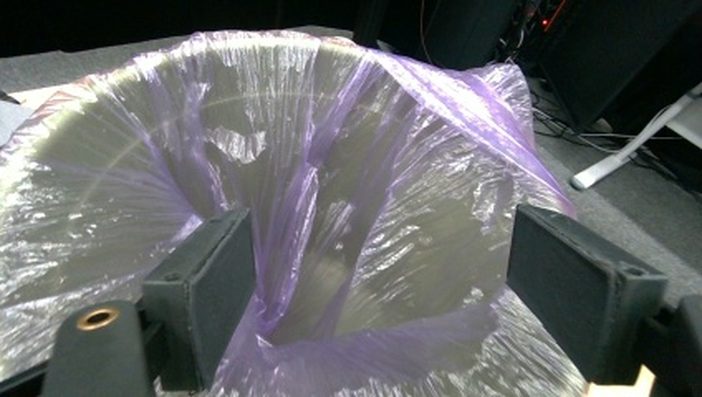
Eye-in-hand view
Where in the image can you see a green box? I'd need a view that shows the green box, and this one doesn't.
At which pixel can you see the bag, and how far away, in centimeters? x=307, y=205, 24 cm
